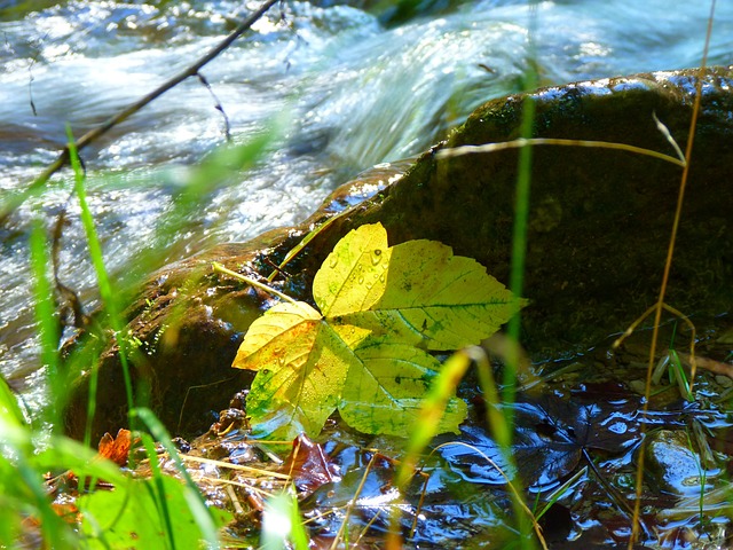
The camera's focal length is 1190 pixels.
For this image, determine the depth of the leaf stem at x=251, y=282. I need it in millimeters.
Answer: 643
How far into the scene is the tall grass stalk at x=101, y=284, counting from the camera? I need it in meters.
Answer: 0.511
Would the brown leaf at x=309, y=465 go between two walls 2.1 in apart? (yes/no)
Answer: yes
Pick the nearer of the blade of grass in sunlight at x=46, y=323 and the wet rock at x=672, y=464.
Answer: blade of grass in sunlight
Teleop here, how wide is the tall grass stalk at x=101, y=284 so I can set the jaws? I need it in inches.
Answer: 0.2
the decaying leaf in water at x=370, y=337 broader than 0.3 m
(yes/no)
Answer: no
